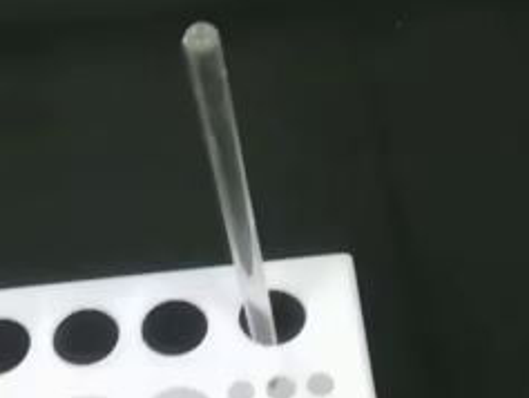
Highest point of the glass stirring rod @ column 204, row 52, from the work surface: 24.3 centimetres
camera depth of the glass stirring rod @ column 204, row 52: 29.8 centimetres
